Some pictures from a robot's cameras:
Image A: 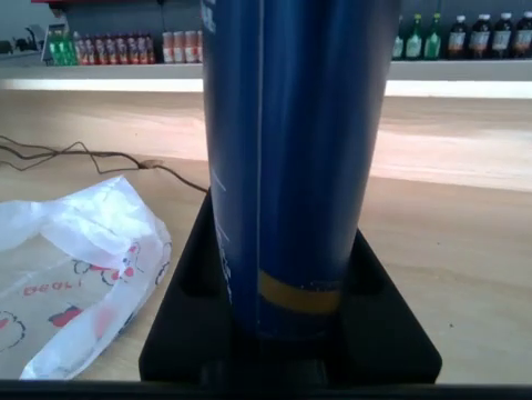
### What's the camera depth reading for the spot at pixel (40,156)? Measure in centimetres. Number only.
69.5

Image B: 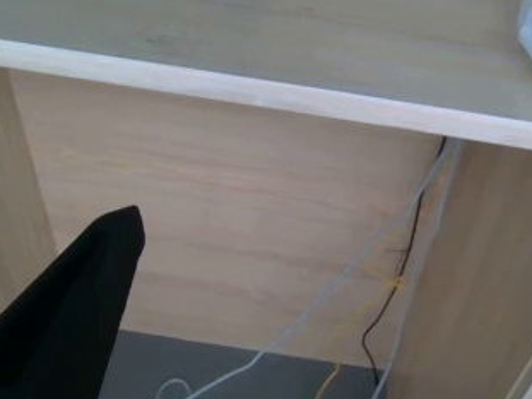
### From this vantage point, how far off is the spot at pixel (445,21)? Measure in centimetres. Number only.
45.7

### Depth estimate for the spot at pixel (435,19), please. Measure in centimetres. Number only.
45.9

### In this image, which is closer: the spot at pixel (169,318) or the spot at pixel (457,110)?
spot at pixel (457,110)

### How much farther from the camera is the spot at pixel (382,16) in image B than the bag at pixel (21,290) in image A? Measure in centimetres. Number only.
12.0

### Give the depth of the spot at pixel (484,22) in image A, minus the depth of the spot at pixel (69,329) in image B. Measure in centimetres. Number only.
158.1

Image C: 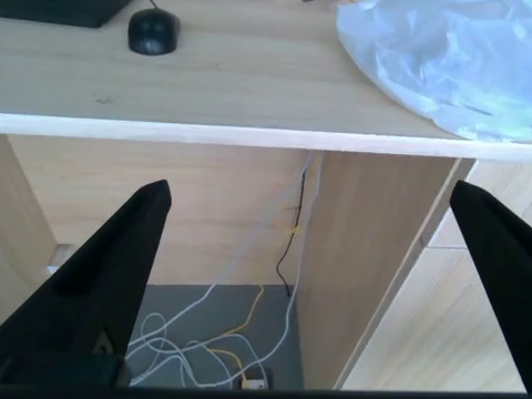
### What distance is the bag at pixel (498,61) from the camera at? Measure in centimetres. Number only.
29.2

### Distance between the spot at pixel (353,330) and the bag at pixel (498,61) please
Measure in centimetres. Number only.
54.5

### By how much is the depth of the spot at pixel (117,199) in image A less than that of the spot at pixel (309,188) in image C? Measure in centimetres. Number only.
57.3

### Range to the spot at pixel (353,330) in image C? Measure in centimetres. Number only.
68.9

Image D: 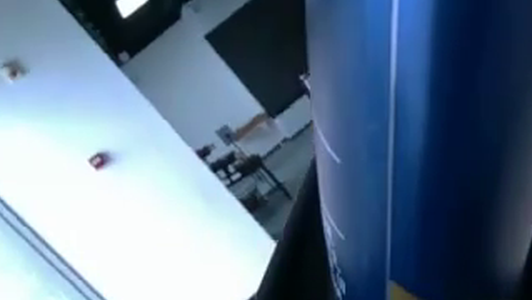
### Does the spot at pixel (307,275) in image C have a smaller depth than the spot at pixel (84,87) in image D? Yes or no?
yes

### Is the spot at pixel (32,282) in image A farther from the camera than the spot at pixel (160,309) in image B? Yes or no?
no

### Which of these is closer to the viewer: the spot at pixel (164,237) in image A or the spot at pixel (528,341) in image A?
spot at pixel (528,341) in image A

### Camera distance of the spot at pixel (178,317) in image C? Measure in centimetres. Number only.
122.1

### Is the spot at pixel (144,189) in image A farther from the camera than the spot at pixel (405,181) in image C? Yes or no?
yes

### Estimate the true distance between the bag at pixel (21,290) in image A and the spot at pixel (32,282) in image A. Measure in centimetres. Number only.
1.3

